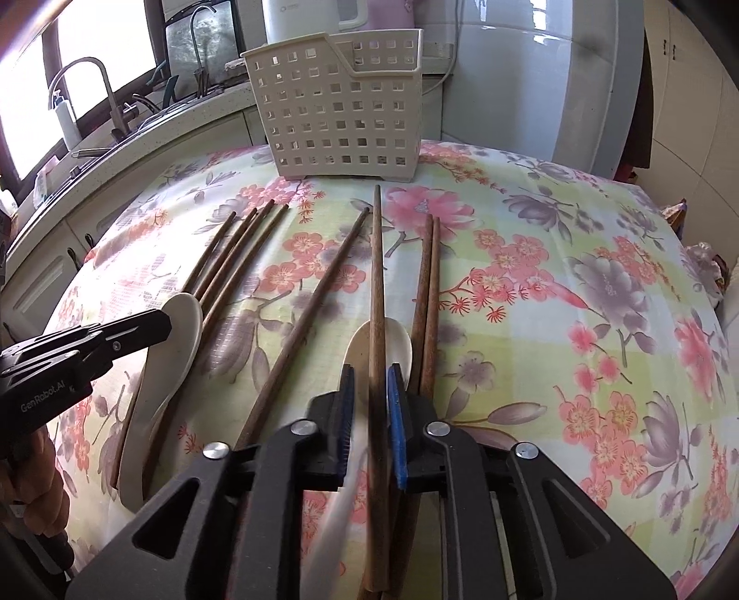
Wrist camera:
Prompt: Give the 3D distance separating the brown wooden chopstick at <377, 276> and the perforated cream plastic basket at <342, 106>. No need to be exact.
Response: The distance is about 158 mm.

Prompt: Is the perforated cream plastic basket at <342, 106> nearer the camera than the brown wooden chopstick at <377, 276> is?
Response: no

Prompt: What's the depth of the spot at <384, 389> in this frame? No need to be exact.
Response: Roughly 118 mm.

